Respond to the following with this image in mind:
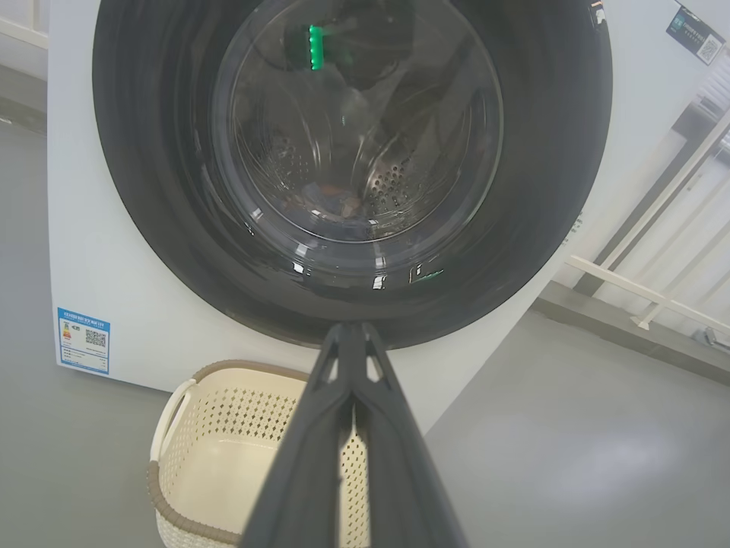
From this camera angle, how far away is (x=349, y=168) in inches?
16.65

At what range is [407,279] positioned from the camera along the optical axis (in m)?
0.467

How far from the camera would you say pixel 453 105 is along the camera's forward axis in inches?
15.07

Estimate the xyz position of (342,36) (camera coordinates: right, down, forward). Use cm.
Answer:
(-2.1, -22.5, 35.6)

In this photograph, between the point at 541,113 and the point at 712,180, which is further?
the point at 712,180

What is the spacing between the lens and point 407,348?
0.535 meters

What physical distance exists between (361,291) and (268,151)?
19.6 centimetres

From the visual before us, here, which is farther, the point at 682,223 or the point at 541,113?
the point at 682,223

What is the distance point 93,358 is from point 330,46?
522mm

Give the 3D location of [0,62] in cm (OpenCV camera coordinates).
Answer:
(-110.9, -64.8, 108.3)

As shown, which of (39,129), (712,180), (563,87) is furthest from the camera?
(712,180)

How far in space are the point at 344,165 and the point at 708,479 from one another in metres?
1.378

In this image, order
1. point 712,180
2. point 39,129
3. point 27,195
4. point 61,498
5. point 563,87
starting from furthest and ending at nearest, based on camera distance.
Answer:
point 712,180
point 39,129
point 27,195
point 61,498
point 563,87

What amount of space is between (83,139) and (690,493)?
146.3cm

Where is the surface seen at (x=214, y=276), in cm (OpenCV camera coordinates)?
(-17.2, 0.4, 42.5)

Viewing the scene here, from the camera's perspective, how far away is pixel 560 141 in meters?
0.368

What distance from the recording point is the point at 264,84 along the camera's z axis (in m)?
0.375

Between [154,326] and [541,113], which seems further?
[154,326]

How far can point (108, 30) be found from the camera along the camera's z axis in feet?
1.003

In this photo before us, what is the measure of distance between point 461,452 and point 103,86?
0.798m

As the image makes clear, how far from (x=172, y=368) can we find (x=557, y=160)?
56.7 cm

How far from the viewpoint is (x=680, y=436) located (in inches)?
44.85

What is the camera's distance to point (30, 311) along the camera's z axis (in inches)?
23.99
